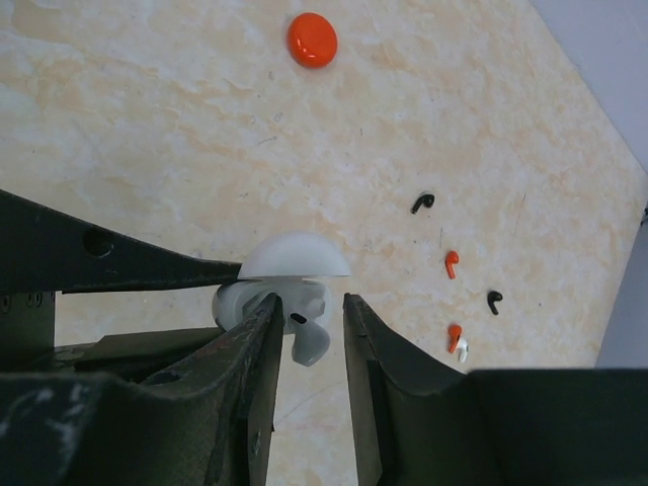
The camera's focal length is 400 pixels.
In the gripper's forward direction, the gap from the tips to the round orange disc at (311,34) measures 0.301 metres.
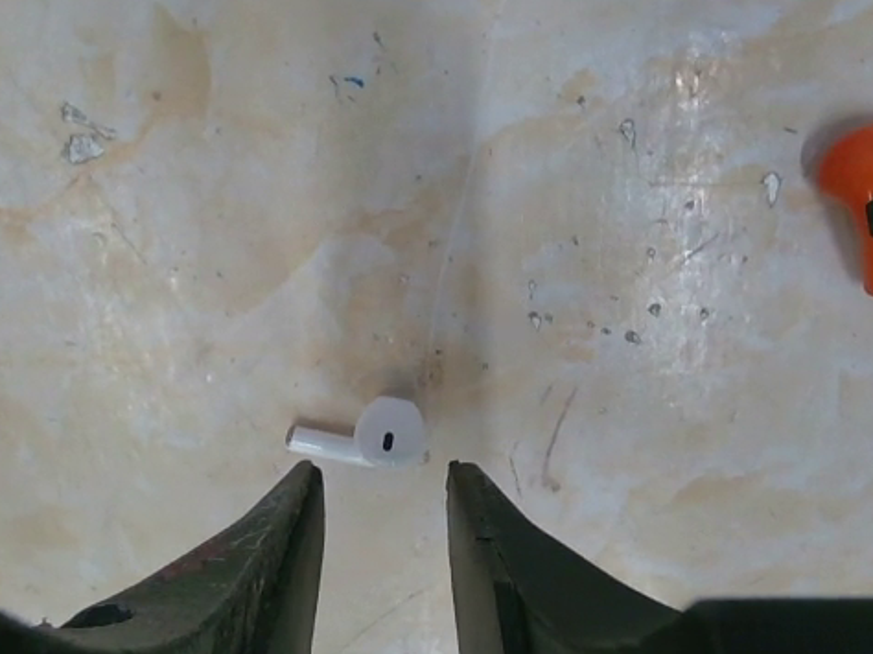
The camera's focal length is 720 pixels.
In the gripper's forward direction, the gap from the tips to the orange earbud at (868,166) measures 0.030 metres.
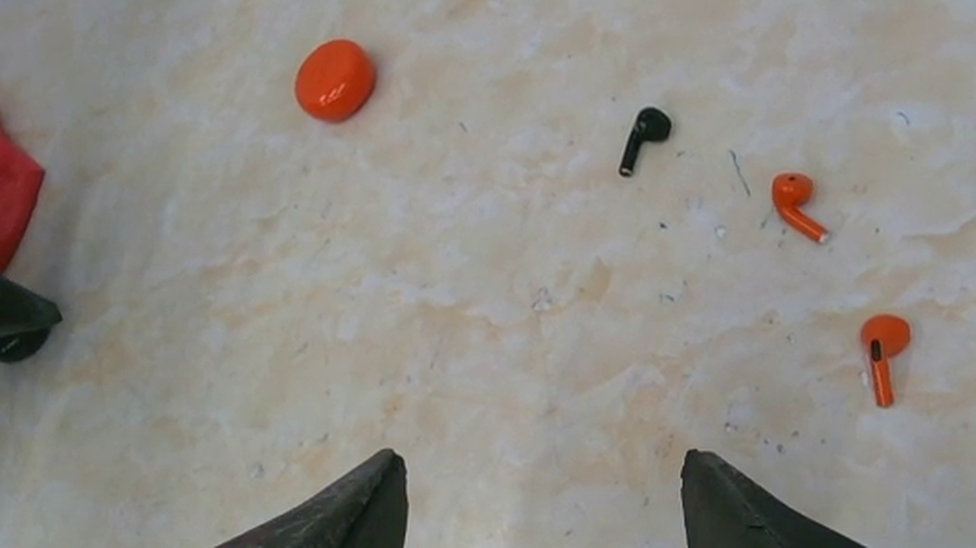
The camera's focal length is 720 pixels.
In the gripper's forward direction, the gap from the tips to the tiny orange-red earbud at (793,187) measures 0.154 metres.
